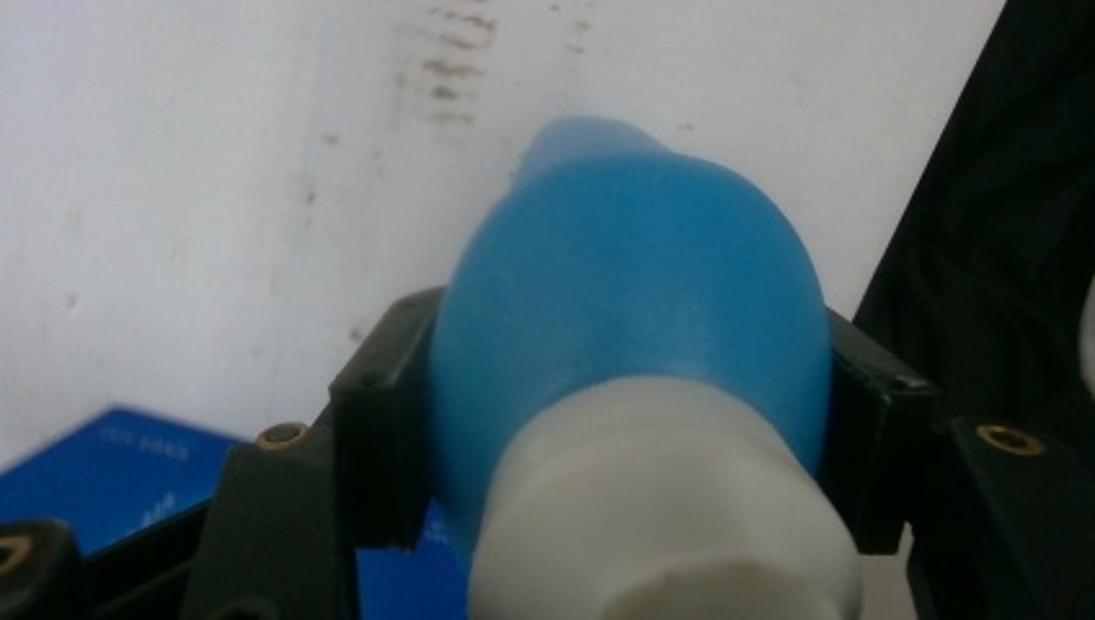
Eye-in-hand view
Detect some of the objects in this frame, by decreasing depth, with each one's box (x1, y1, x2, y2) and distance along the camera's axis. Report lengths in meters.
1. black cloth: [855, 0, 1095, 470], 0.388 m
2. blue box: [0, 408, 467, 620], 0.279 m

